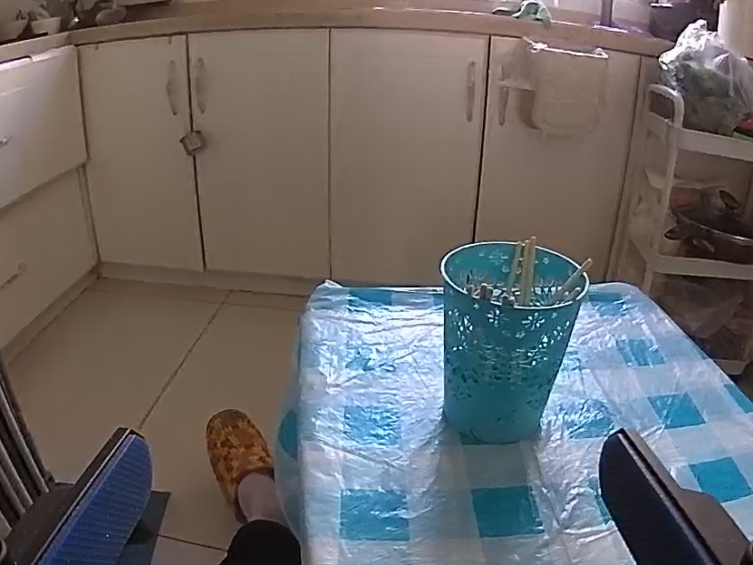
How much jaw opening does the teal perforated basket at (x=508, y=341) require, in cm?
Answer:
11.0
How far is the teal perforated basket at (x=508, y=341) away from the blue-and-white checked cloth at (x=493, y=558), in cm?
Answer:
17.5
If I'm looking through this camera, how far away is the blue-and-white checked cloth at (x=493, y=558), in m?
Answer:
0.384
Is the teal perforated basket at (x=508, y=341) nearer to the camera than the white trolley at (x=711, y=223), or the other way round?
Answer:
teal perforated basket
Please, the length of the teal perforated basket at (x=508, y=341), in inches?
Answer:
7.5
